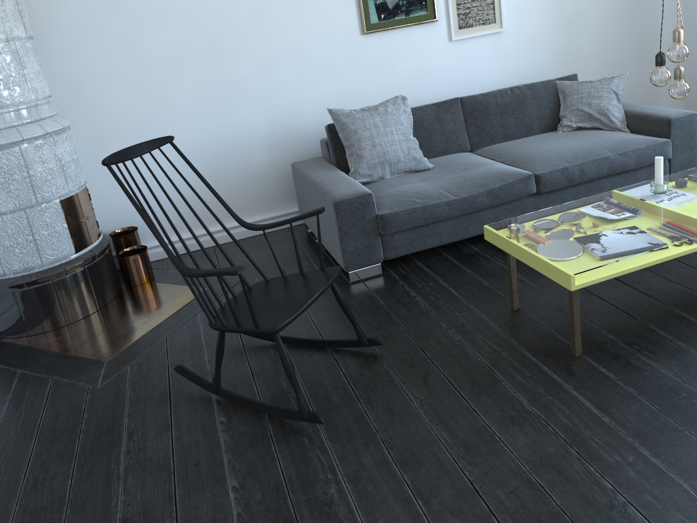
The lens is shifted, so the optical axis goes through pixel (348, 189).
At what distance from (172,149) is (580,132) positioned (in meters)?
2.69

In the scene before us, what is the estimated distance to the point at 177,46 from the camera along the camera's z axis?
147 inches

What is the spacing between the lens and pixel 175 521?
1.84 metres

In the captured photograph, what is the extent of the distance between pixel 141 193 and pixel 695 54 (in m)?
4.52

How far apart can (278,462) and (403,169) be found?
200cm

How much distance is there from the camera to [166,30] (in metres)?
3.70

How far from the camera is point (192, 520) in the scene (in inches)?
72.1

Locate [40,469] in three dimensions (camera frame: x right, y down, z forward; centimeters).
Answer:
(-111, 101, 216)

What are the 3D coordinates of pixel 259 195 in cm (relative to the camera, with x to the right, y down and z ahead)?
(-61, 4, 413)

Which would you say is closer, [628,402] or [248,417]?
[628,402]

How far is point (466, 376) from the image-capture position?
230 centimetres

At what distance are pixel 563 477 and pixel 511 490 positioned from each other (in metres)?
0.16

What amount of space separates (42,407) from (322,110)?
243 cm

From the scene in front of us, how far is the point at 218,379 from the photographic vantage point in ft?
7.83

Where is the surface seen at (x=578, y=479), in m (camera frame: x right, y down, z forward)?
(0.67, 0.85, 1.76)

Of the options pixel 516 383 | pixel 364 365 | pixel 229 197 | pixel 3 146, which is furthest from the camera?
pixel 229 197

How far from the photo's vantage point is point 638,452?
1.82 meters

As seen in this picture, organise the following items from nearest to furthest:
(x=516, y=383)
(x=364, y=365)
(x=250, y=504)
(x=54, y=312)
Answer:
(x=250, y=504)
(x=516, y=383)
(x=364, y=365)
(x=54, y=312)

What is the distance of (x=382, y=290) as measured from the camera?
3.09 metres

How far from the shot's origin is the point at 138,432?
2.28m

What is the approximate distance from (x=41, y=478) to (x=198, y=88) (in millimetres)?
2400

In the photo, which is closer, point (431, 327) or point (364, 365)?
point (364, 365)

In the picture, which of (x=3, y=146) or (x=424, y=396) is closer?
(x=424, y=396)
